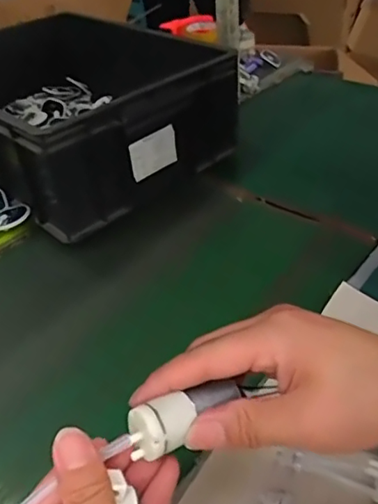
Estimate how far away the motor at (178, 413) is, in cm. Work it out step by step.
Opposite edges: (131, 438), (239, 387)
Physical size ≈ 6.2 cm
Apparent size = √((239 - 131)² + (438 - 387)²) = 119 px
Focal length ≈ 550 px
Distance = focal length × physical size / apparent size = 550 × 6.2 / 119 = 28.7 cm
